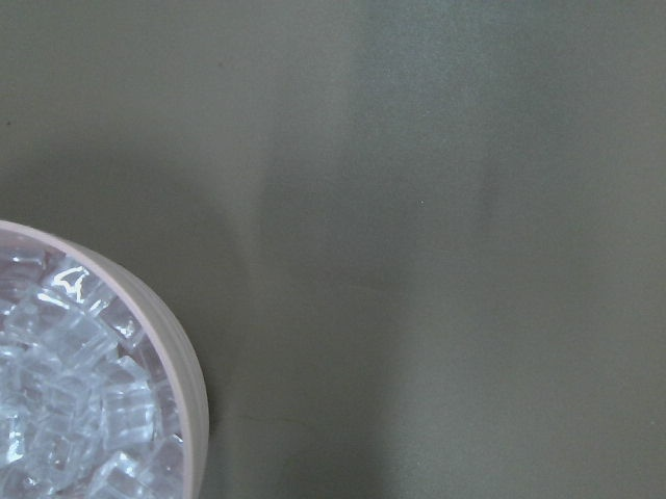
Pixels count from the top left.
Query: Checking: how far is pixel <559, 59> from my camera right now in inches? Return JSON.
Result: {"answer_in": 11}
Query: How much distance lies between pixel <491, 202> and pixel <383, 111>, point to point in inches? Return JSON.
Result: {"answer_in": 3}
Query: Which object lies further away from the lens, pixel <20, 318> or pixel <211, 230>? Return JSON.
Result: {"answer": "pixel <211, 230>"}
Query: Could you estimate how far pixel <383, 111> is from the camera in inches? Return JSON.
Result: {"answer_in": 11}
